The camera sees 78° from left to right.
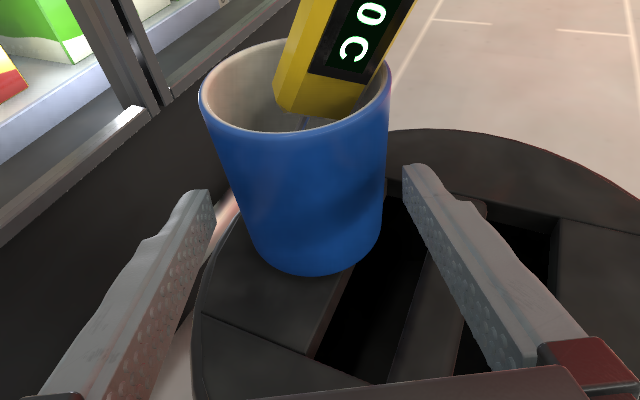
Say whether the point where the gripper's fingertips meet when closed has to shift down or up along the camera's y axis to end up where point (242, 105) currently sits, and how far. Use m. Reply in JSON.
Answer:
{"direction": "up", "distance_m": 0.045}

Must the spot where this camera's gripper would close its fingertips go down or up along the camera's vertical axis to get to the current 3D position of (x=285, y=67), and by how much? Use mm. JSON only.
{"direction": "up", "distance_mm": 49}

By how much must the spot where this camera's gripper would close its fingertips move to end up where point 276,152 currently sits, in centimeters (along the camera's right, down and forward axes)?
(-1.0, -1.5, -2.7)

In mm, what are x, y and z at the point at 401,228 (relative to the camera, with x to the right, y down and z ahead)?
(80, 28, 388)

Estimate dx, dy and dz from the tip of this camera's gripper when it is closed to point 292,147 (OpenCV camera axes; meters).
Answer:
(-0.004, -0.016, -0.029)

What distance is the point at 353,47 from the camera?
141 mm

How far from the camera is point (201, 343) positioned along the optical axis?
0.189 metres

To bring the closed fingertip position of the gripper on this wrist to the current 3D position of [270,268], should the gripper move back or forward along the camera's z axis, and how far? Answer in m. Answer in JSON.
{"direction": "forward", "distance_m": 0.046}

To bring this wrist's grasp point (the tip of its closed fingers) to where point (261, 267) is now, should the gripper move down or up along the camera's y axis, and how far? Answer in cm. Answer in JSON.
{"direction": "down", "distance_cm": 3.9}

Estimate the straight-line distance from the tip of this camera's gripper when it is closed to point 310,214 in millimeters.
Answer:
9

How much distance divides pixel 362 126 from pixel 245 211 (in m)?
0.072

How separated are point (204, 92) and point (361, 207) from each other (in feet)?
0.272

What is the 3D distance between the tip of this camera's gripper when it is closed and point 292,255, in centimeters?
3.8

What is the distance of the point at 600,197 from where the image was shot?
8.94 inches

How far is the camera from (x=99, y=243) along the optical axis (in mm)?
450

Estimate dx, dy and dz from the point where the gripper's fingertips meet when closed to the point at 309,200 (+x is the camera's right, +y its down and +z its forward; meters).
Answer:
(0.001, 0.002, -0.008)

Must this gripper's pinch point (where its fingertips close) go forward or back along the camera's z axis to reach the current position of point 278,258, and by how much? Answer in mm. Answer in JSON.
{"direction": "forward", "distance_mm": 30}

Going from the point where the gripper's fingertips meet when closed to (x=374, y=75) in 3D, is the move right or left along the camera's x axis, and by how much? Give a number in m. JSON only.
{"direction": "right", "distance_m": 0.028}

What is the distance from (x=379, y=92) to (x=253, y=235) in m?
0.096

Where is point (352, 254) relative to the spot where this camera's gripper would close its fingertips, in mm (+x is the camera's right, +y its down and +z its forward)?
(22, 30, 30)
